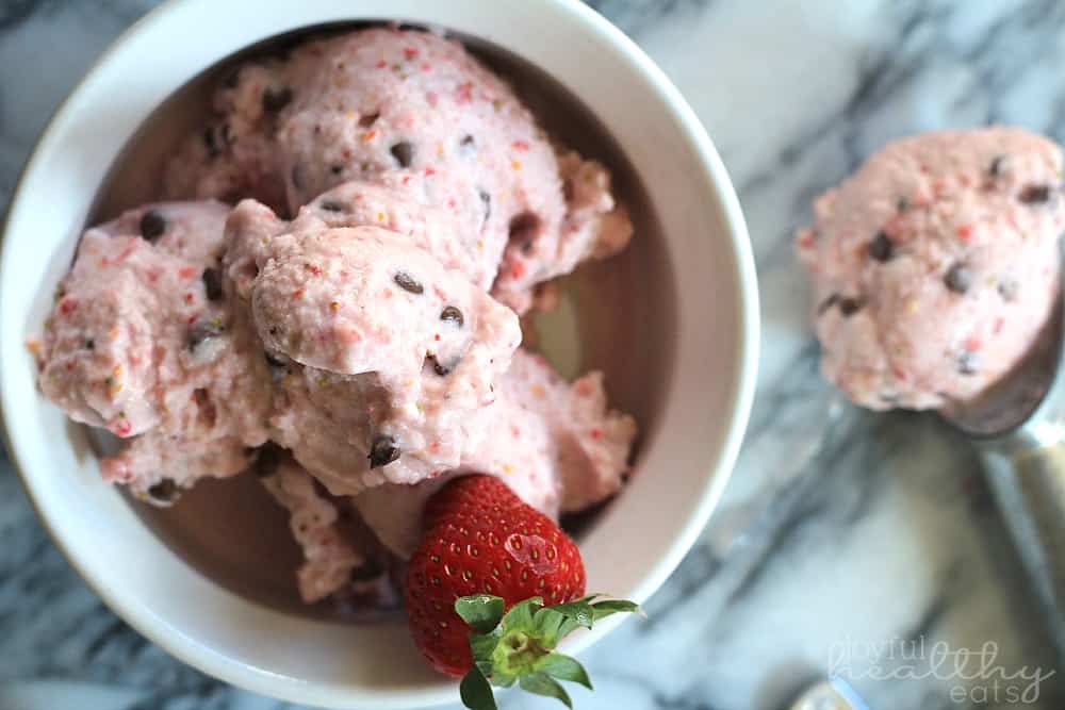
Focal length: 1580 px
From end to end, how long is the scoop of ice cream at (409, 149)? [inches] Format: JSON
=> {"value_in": 3.1}
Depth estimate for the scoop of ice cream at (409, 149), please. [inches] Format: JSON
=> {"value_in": 11.0}
